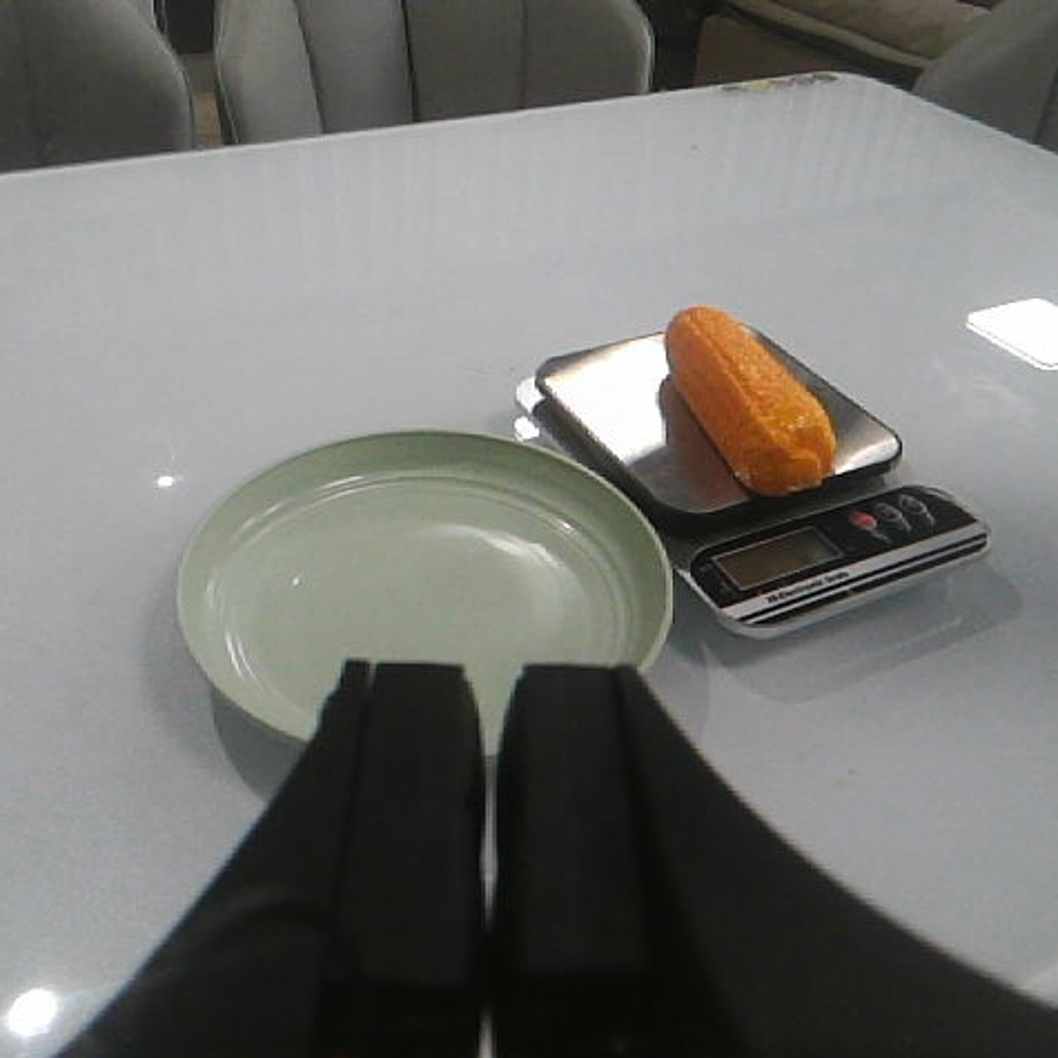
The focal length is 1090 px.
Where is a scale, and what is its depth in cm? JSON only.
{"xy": [776, 566], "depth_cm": 45.9}
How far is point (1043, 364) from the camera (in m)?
0.655
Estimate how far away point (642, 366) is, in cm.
55.8
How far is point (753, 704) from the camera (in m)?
0.428
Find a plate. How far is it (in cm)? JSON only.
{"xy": [475, 551], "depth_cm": 48.1}
